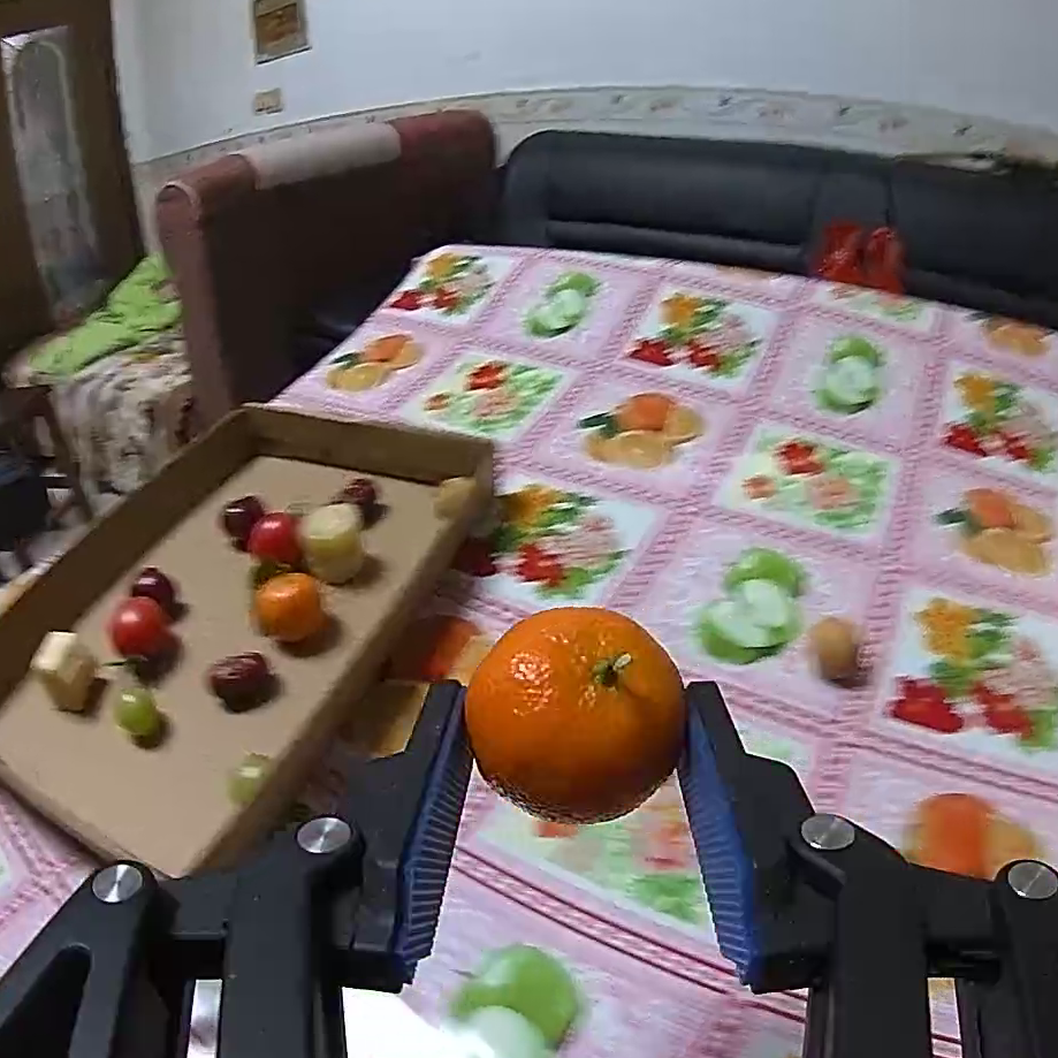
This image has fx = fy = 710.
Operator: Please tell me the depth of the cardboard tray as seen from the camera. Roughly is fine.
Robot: 241 mm.
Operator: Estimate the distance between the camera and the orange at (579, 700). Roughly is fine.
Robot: 102 mm.
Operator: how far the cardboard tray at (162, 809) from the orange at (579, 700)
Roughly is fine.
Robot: 239 mm.
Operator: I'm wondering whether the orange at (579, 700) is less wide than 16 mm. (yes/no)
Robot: No.
